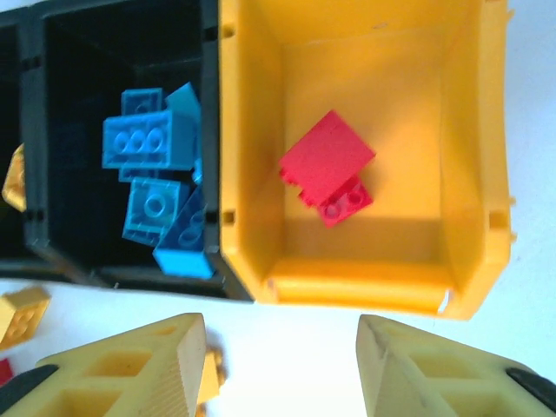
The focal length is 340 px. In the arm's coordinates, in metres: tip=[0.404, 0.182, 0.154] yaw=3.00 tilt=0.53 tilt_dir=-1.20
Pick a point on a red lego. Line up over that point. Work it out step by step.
Red lego: at (352, 197)
Spot straight below the gripper: (332, 264)
Error right in the picture ≈ 0.010 m
Error up in the picture ≈ 0.040 m
Picture right, in the arm's axes = (cos(yaw), sin(yaw)) = (cos(3.00), sin(3.00)) = (-0.990, 0.141)
Picture up, in the arm's axes = (-sin(yaw), cos(yaw)) = (-0.141, -0.990)
Move = error right * picture right + error up * picture up = 0.010 * (-0.990, 0.141) + 0.040 * (-0.141, -0.990) = (-0.016, -0.038) m
New position = tip + move = (0.404, 0.182) + (-0.016, -0.038) = (0.388, 0.144) m
Distance to move = sqrt((-0.016)^2 + (-0.038)^2) = 0.041 m
Lined up to begin with (within 0.02 m)? 0.041 >= 0.02, so no
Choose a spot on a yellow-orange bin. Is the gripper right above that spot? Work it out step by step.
Yellow-orange bin: at (410, 69)
Spot straight below the gripper: (332, 264)
Error right in the picture ≈ 0.044 m
Error up in the picture ≈ 0.118 m
Picture right, in the arm's axes = (cos(yaw), sin(yaw)) = (cos(3.00), sin(3.00)) = (-0.990, 0.141)
Picture up, in the arm's axes = (-sin(yaw), cos(yaw)) = (-0.141, -0.990)
Move = error right * picture right + error up * picture up = 0.044 * (-0.990, 0.141) + 0.118 * (-0.141, -0.990) = (-0.060, -0.111) m
New position = tip + move = (0.404, 0.182) + (-0.060, -0.111) = (0.344, 0.071) m
Distance to move = sqrt((-0.060)^2 + (-0.111)^2) = 0.126 m
Lined up (within 0.02 m)? 0.126 >= 0.02, so no
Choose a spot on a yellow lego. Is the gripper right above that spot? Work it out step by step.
Yellow lego: at (22, 307)
Spot straight below the gripper: (332, 264)
Error right in the picture ≈ -0.253 m
Error up in the picture ≈ -0.051 m
Picture right, in the arm's axes = (cos(yaw), sin(yaw)) = (cos(3.00), sin(3.00)) = (-0.990, 0.141)
Picture up, in the arm's axes = (-sin(yaw), cos(yaw)) = (-0.141, -0.990)
Move = error right * picture right + error up * picture up = -0.253 * (-0.990, 0.141) + (-0.051) * (-0.141, -0.990) = (0.258, 0.015) m
New position = tip + move = (0.404, 0.182) + (0.258, 0.015) = (0.662, 0.197) m
Distance to move = sqrt(0.258^2 + 0.015^2) = 0.258 m
Lined up (within 0.02 m)? 0.258 >= 0.02, so no
